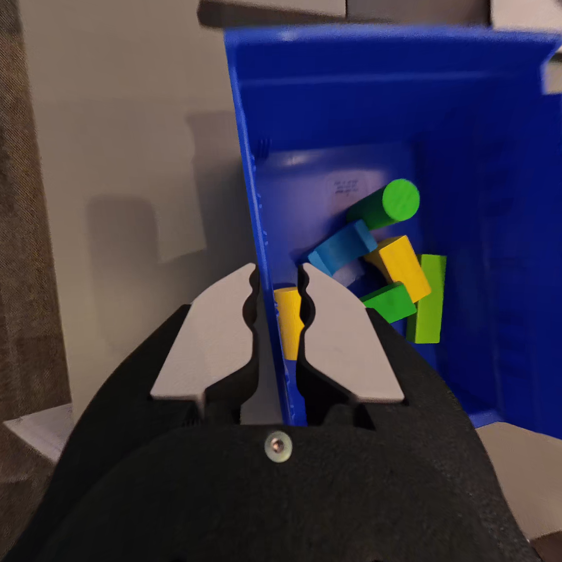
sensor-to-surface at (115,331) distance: 21 centimeters
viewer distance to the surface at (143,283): 21 centimeters
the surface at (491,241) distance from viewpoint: 20 centimeters
